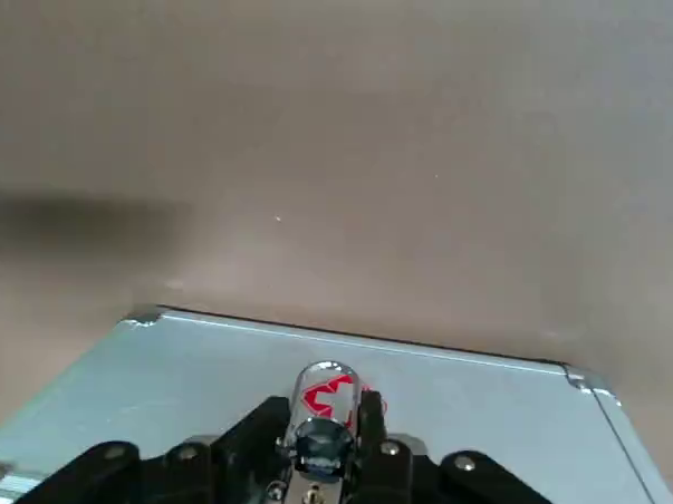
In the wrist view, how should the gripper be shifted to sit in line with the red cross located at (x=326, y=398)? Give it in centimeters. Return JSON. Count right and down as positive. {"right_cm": 0.1, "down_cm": -0.3}
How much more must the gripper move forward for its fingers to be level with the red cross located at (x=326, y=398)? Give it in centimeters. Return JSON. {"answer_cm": 0.6}
